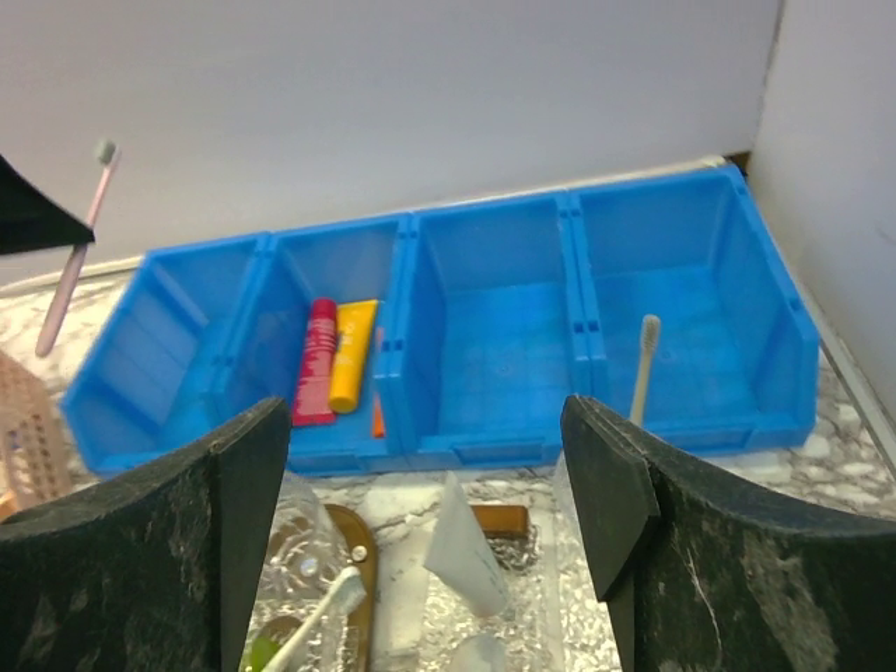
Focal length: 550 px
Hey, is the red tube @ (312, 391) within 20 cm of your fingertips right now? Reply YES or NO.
NO
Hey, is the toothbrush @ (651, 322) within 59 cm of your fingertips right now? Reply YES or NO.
YES
